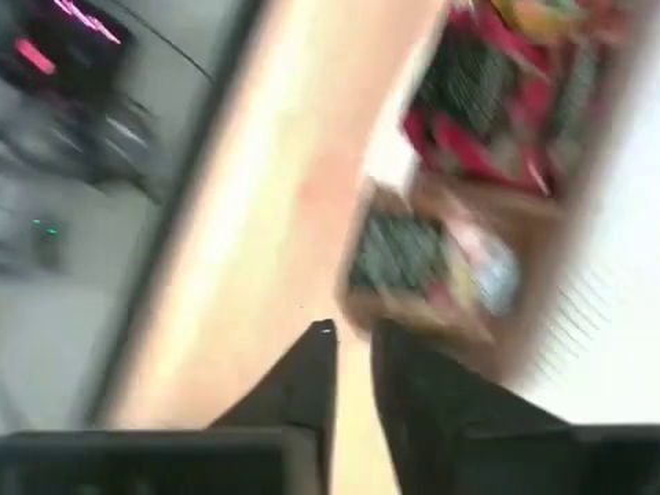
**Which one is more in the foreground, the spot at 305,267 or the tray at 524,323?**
Looks like the tray at 524,323.

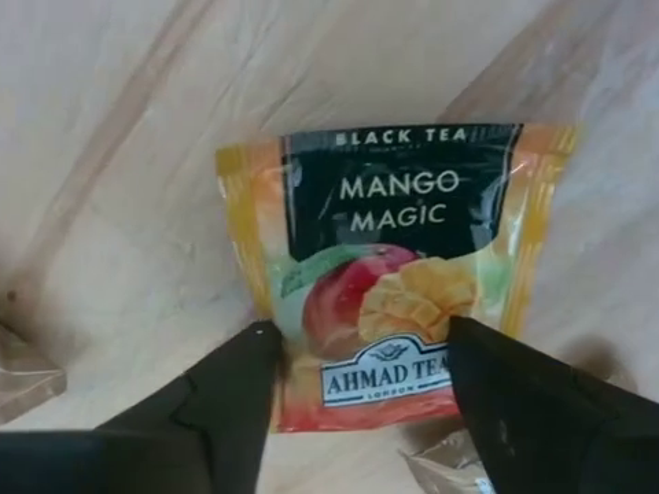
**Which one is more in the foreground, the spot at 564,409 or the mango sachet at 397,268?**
Looks like the spot at 564,409.

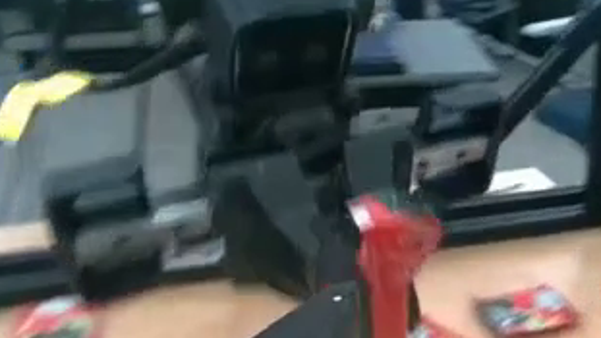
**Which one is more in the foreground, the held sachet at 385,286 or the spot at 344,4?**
Looks like the held sachet at 385,286.

